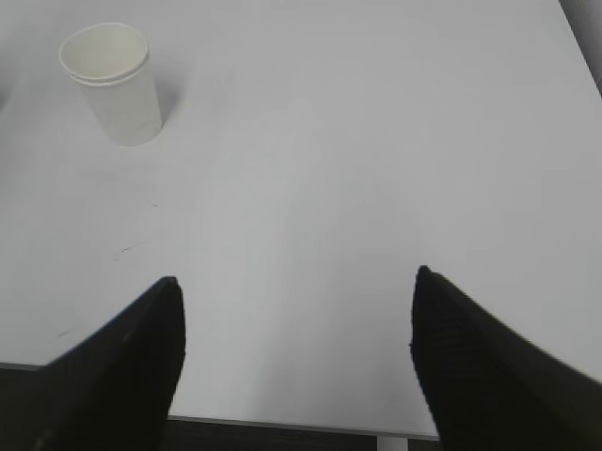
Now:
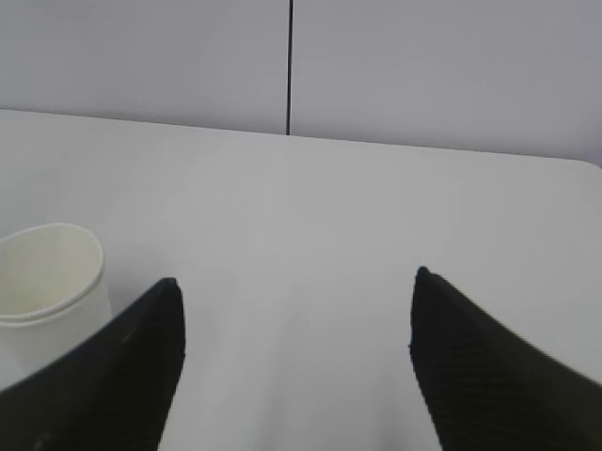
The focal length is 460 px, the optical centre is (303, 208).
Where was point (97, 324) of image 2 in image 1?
[148, 91]
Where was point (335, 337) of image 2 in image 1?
[310, 107]
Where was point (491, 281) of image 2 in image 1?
[429, 67]
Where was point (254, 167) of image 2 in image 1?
out of view
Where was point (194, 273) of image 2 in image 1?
[204, 69]
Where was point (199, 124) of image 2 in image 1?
out of view
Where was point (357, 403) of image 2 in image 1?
[324, 143]
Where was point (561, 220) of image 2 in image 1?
[495, 19]
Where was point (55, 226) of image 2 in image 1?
[106, 24]
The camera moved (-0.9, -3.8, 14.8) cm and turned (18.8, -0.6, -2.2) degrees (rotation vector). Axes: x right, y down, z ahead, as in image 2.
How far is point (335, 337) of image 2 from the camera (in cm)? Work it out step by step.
Same point in image 1: (310, 107)
Lens distortion: small
With the camera's turn undone = (310, 107) rotated by (-18.8, 0.6, 2.2) degrees = (316, 260)
Disparity in y = 260 - 337 = -77 px
Pixels from centre = 260 - 208 = 52 px
Depth = (focal length × move down - pixels from centre × move ahead) / disparity = (460 × (-3.8) - 52 × 14.8) / (-77) = (-1748 - 769.6) / (-77) = -2517.6 / (-77) = 32.7 cm
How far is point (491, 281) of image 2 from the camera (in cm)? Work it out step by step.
Same point in image 1: (429, 67)
Lens distortion: small
With the camera's turn undone = (429, 67) rotated by (-18.8, 0.6, 2.2) degrees = (431, 227)
Disparity in x = 431 - 491 = -60 px
Pixels from centre = 431 - 303 = 128 px
Depth = (focal length × move right - pixels from centre × move ahead) / disparity = (460 × (-0.9) - 128 × 14.8) / (-60) = (-414 - 1894.4) / (-60) = -2308.4 / (-60) = 38.5 cm
